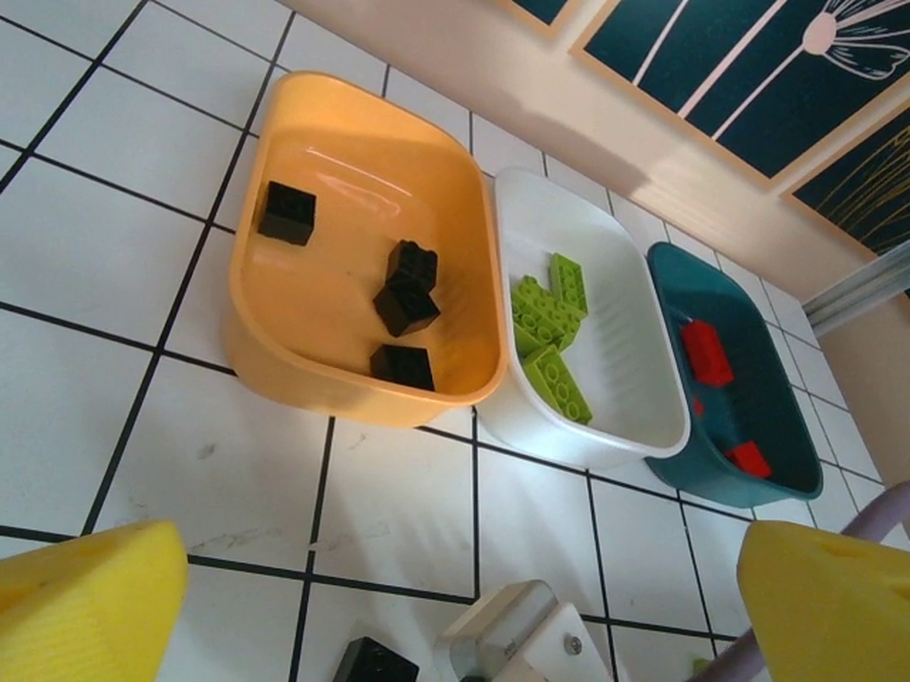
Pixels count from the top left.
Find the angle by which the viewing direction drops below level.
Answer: 44 degrees
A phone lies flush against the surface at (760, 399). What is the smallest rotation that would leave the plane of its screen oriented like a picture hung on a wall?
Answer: 5 degrees
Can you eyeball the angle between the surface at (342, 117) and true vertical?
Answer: 7 degrees
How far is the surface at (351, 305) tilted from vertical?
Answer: 89 degrees
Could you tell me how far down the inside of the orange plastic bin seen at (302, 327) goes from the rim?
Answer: 6 centimeters
